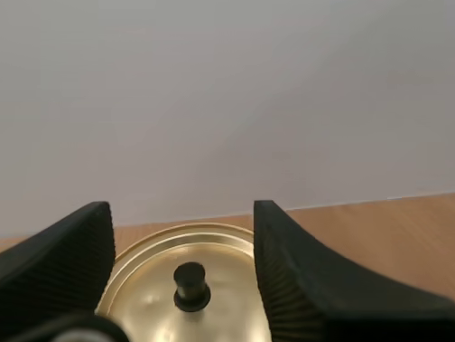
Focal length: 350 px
Which way should the wrist camera pan, right or left, to push the gold lid out of the image soonest? Right.
In an upside-down mirrored copy of this picture, flipped only top to bottom, which half holds the gold lid: right or left? Left.
